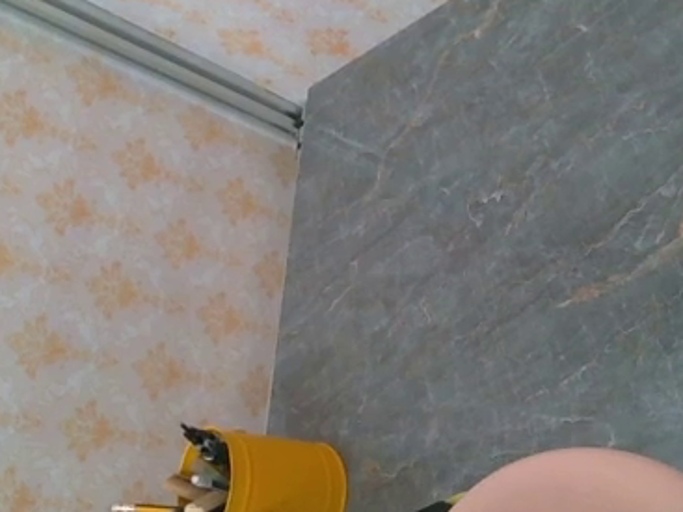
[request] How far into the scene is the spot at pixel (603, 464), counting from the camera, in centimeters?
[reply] About 9.0 cm
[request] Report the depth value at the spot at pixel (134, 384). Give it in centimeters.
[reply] About 74.8 cm
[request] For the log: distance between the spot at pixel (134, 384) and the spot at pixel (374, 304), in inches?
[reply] About 10.8 in
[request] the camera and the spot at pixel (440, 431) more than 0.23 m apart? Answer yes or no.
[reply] Yes
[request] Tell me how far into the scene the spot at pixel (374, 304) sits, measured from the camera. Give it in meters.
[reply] About 0.656 m
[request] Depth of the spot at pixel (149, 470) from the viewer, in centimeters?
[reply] About 73.8 cm
